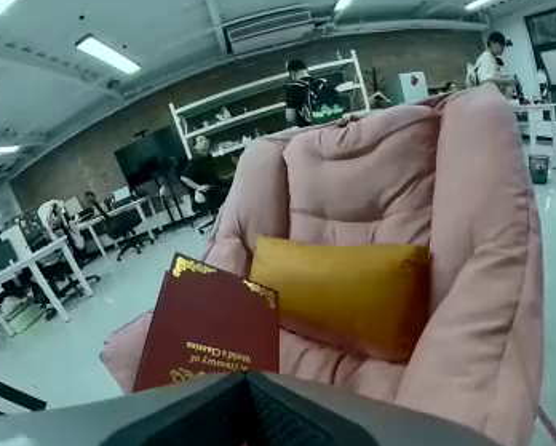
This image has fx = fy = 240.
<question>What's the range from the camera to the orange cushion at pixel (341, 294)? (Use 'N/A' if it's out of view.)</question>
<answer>~0.39 metres</answer>
